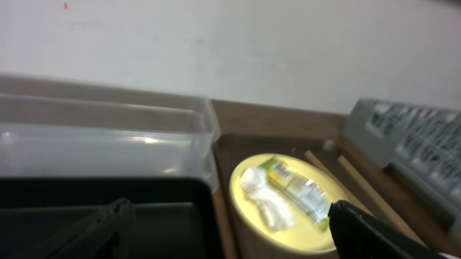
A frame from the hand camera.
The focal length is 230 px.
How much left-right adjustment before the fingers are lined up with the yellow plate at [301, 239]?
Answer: Right by 9.1 cm.
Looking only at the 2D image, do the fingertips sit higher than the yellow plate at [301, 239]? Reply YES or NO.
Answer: YES.
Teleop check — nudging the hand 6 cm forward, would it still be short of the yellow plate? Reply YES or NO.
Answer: YES.
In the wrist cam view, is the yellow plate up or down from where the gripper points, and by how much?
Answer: Down by 19.0 cm.
